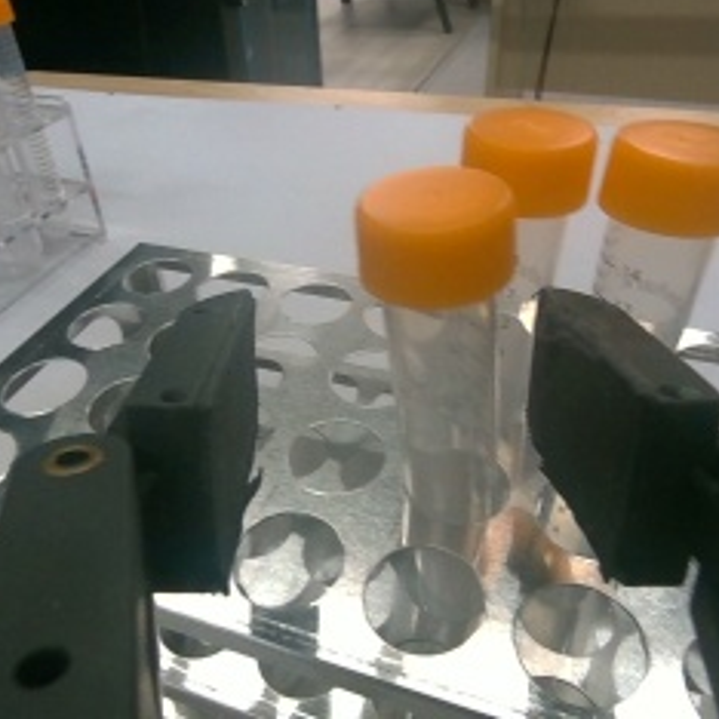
depth of the orange cap at pixel (434,213):
3 inches
depth to the orange-capped tube at pixel (683,167):
4 inches
